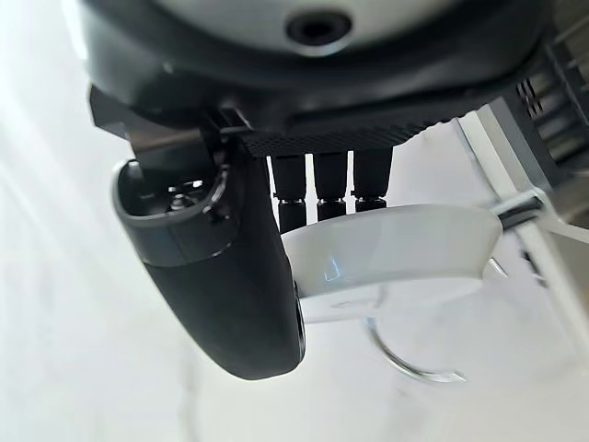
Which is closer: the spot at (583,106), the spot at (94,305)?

the spot at (583,106)

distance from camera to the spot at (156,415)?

63.6 cm

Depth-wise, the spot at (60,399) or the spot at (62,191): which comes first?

the spot at (62,191)

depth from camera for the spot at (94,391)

64.4 cm

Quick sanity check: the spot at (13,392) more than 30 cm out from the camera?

yes

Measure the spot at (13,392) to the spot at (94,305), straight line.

37.3 cm

